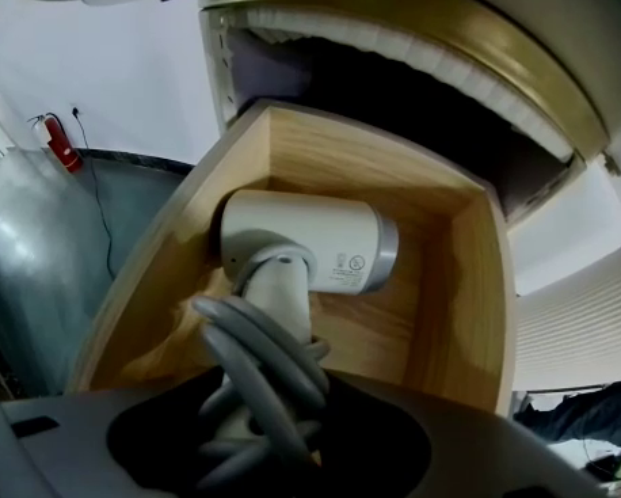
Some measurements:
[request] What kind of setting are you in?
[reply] Indoors, in a room
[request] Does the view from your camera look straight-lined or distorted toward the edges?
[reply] Distorted
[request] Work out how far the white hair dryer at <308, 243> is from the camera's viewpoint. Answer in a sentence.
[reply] That's 118 mm.
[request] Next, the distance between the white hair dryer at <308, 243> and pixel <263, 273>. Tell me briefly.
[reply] approx 32 mm
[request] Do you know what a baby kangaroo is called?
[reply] A baby kangaroo is called a joey.
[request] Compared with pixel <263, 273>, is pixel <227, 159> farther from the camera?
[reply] Yes.
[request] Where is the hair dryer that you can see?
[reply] In the open wooden drawer
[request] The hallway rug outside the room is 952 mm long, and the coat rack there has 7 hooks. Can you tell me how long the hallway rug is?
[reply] 952 mm
